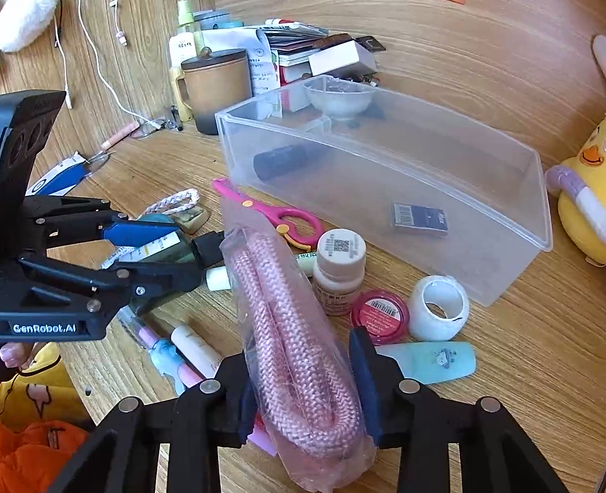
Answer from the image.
| Distance (the point at (251, 109), the white jar at pixel (339, 269)) (inches) | 7.1 |
| deeper object, the white jar at pixel (339, 269) vs the point at (330, 64) | point at (330, 64) |
| farther from viewpoint the point at (251, 109) vs the point at (161, 438) | point at (251, 109) |
| depth to the point at (283, 132) (inches) | 7.1 |
| farther from lens, the point at (229, 124) or the point at (447, 76) | point at (447, 76) |
| line length the point at (466, 171) to the point at (161, 438) (inches) | 12.8 |
| d(the point at (283, 132), the point at (229, 124)) (inches) | 2.3 |
